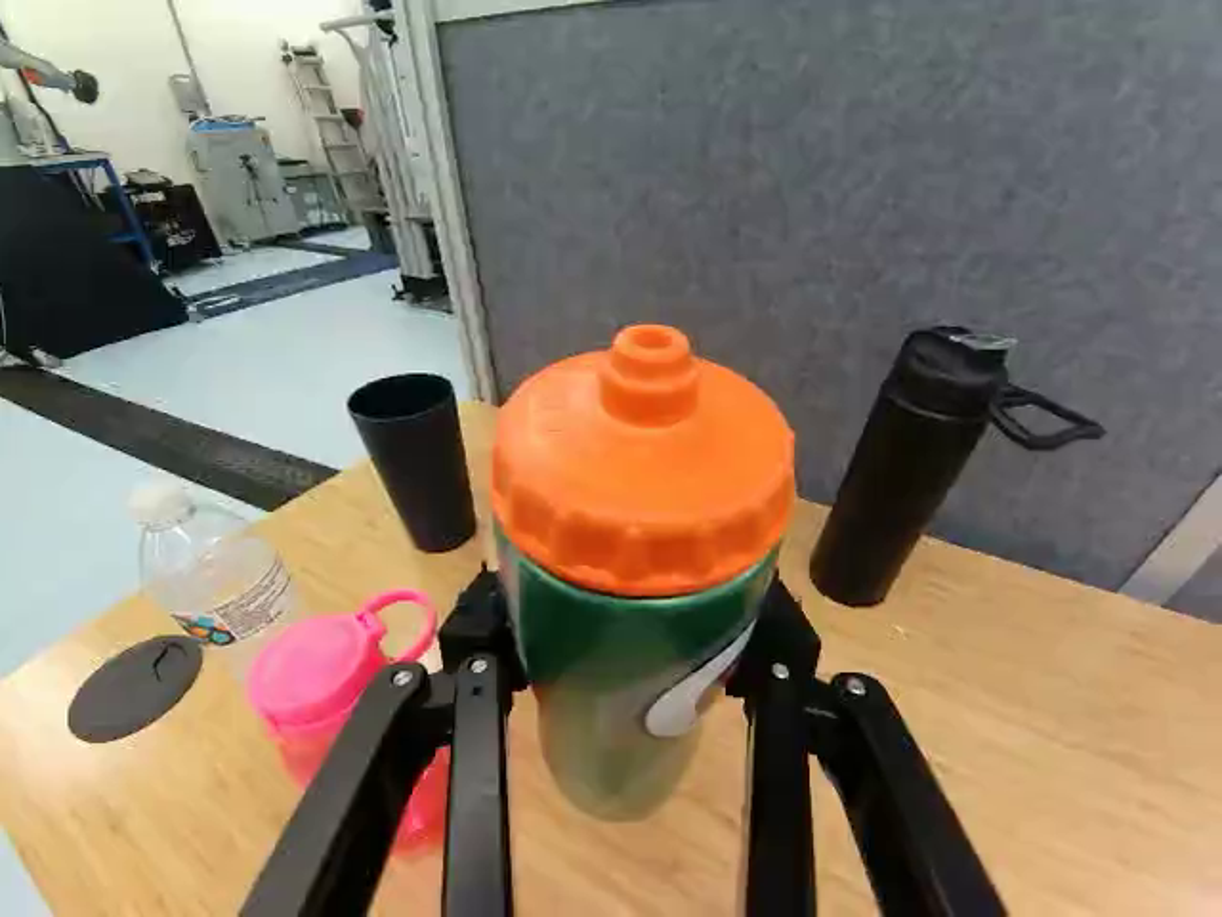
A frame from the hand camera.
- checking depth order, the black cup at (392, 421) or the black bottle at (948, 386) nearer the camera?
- The black bottle sits closer.
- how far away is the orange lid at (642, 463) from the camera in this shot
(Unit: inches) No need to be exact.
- It's 3 inches away.
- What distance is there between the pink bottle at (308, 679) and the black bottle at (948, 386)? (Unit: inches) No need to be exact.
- approx 15 inches
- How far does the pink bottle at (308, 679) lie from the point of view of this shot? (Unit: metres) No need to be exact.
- About 0.20 metres.
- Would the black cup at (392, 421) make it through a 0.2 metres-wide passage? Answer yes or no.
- Yes.
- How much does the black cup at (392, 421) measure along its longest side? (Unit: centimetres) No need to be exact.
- It's about 18 centimetres long.
